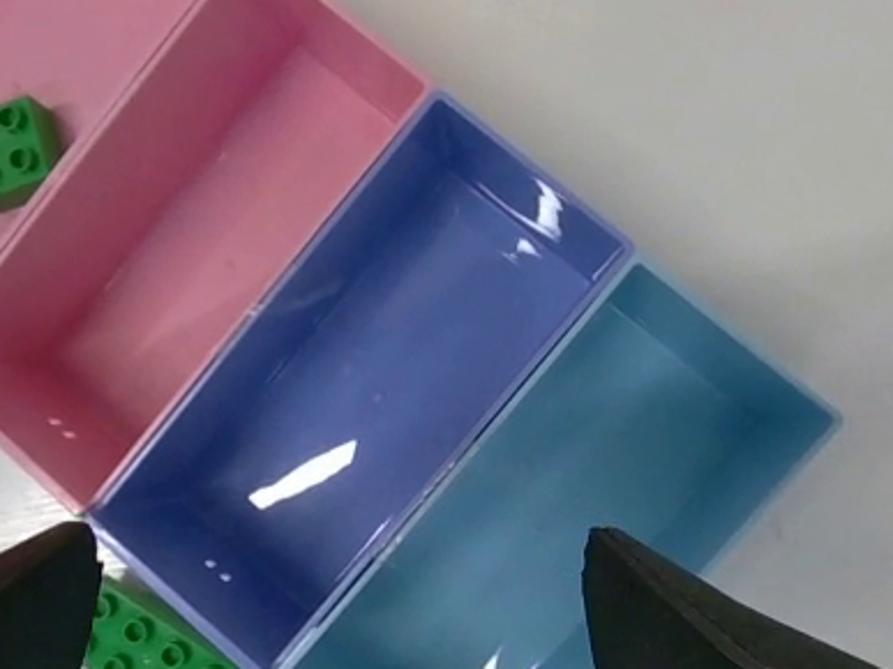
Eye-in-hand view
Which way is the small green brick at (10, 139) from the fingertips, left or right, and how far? 12.8 centimeters to the left.
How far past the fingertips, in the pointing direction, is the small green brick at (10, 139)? 21.1 centimeters.
